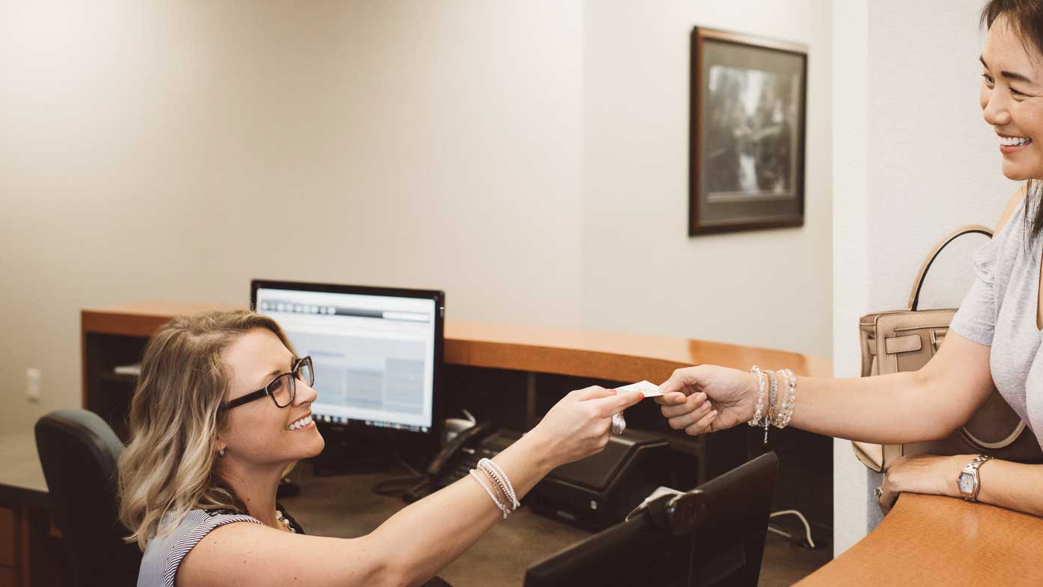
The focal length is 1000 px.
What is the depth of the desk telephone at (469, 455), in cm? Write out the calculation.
Edges: (432, 489), (525, 430)
Physical size across the view ~ 27.5 cm
Apparent size = sqrt((525 - 432)**2 + (489 - 430)**2) = 110 px
Distance from the camera = focal length * physical size / apparent size = 1000 * 27.5 / 110 = 250.0 cm
